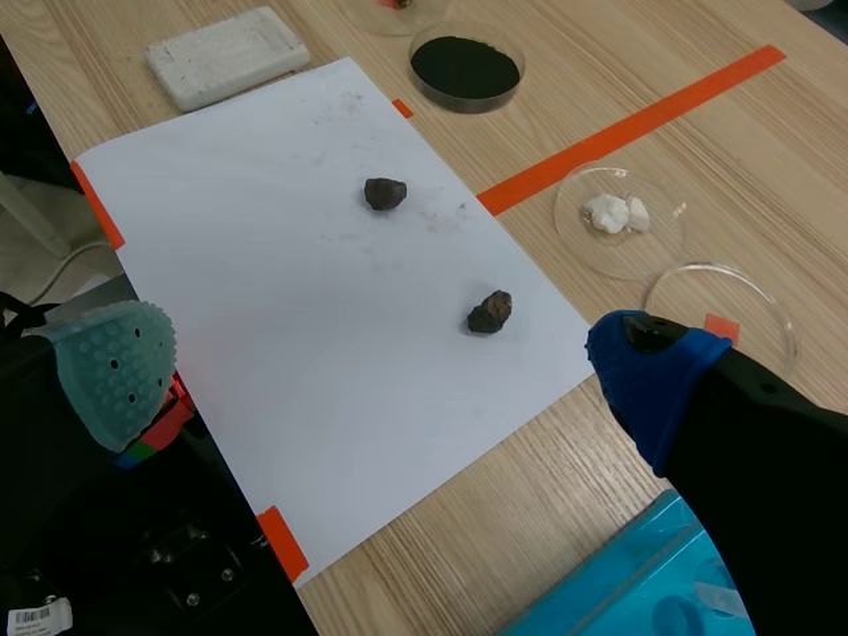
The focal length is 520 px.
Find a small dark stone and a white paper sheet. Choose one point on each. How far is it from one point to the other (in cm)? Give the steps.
Small dark stone: pixel (490, 314), depth ≈ 28.9 cm
White paper sheet: pixel (346, 391), depth ≈ 28.3 cm
Difference across the image ≈ 9.0 cm
Depth difference = 28.9 − 28.3 = 0.6 cm
Total distance = √(difference across the image² + depth difference²) = √(9.0² + 0.6²) = 9.0 cm
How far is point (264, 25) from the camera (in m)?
0.384
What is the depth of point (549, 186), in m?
0.357
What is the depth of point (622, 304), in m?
0.322
